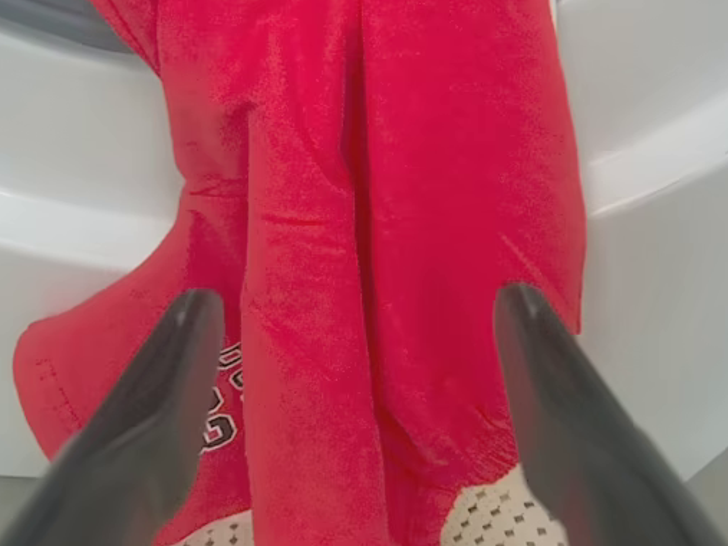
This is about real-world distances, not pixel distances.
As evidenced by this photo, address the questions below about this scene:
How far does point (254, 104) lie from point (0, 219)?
4.81 inches

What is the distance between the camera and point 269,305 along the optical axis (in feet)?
0.675

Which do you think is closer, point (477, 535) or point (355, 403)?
point (355, 403)

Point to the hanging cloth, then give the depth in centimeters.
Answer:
(358, 165), 20.1 centimeters

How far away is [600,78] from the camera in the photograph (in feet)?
0.721

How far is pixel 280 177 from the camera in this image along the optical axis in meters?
0.189

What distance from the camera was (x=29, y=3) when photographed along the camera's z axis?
0.197 m

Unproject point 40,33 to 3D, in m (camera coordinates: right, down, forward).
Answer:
(-0.098, -0.072, 0.204)

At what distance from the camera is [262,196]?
192 mm

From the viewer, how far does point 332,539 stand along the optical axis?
9.32 inches

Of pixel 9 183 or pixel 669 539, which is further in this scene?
pixel 9 183

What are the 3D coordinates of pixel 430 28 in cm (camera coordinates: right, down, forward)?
(1.8, -6.5, 18.2)

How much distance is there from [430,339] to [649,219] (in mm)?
91

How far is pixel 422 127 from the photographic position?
0.191 meters

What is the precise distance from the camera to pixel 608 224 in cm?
24.7

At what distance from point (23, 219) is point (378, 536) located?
16.6 centimetres

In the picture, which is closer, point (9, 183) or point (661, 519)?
point (661, 519)

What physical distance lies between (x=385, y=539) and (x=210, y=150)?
141mm
